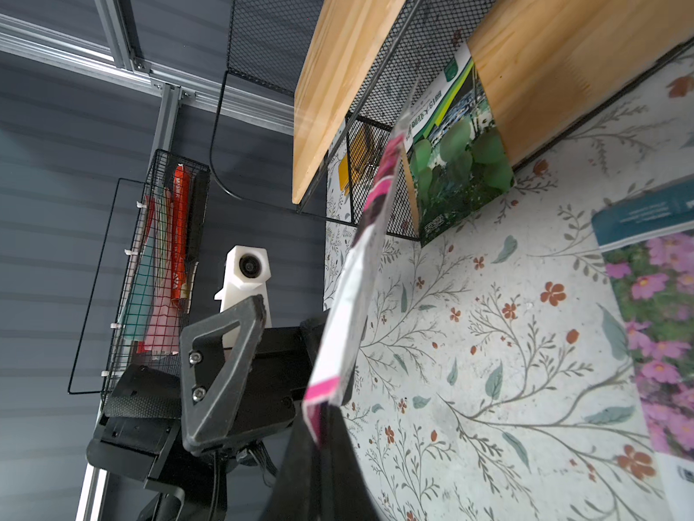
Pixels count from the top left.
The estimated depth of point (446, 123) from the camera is 0.332 m.
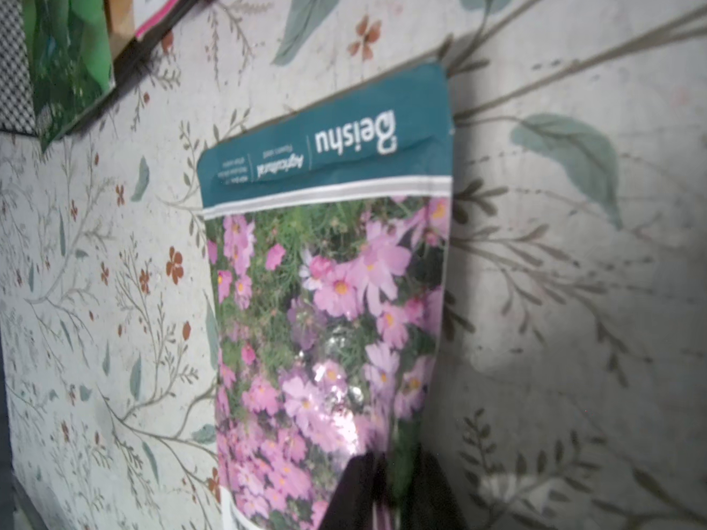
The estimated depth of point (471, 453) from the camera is 0.087 m.
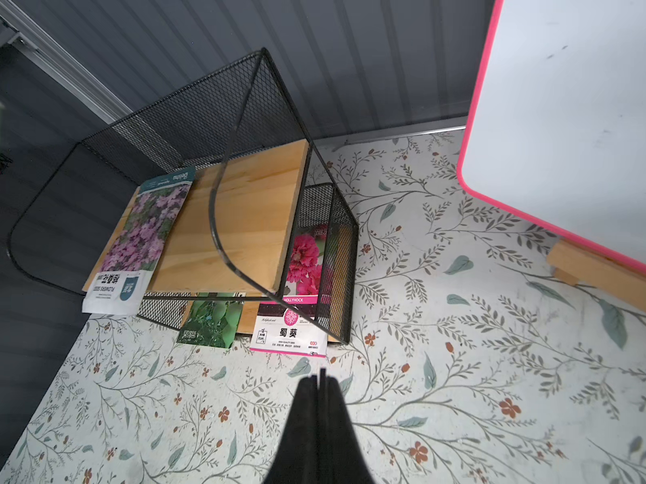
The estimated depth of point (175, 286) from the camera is 0.259 m.
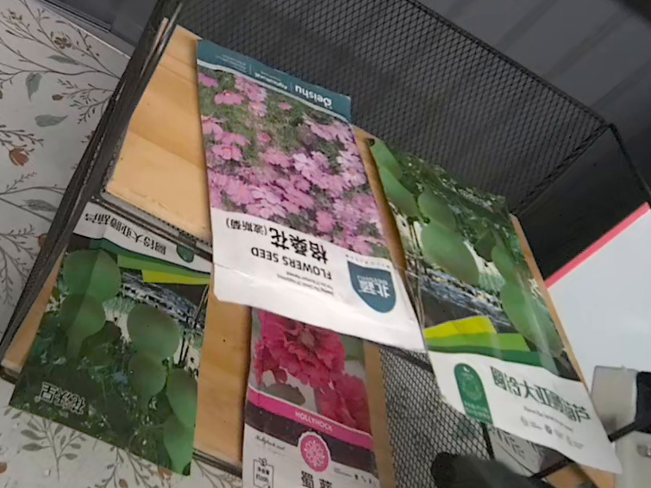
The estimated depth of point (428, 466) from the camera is 0.518 m.
